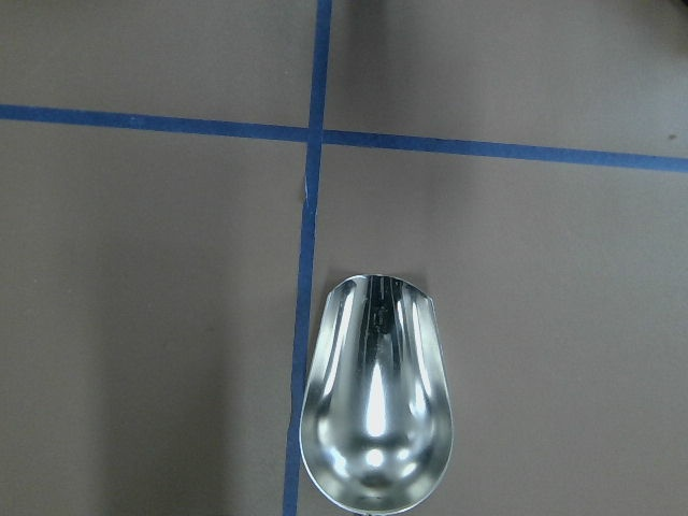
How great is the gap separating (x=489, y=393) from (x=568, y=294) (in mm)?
92

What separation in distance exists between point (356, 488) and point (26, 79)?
0.351 metres

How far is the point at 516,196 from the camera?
1.168ft

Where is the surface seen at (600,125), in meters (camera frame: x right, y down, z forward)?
(0.185, -0.095, 0.359)

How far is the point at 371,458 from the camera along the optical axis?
330 millimetres

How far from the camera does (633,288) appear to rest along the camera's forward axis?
1.194ft

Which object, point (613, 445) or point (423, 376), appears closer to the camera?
point (423, 376)

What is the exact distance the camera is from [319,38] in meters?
0.344

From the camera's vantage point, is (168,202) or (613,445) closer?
(168,202)

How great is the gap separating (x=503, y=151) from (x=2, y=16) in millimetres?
353

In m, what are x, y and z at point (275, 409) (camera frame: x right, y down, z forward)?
(-0.049, 0.107, 0.347)

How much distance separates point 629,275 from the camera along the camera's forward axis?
363 mm

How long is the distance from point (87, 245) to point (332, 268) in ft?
0.546

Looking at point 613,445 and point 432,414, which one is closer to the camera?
point 432,414

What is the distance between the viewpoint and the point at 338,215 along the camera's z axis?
0.347 meters

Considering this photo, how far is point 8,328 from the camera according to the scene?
1.092 feet

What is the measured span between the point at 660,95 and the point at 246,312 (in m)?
0.338

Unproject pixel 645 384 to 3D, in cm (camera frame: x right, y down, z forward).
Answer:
(22.2, 9.5, 36.6)

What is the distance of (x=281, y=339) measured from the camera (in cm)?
34.6

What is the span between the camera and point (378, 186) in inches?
13.74

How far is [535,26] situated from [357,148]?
15.6 centimetres
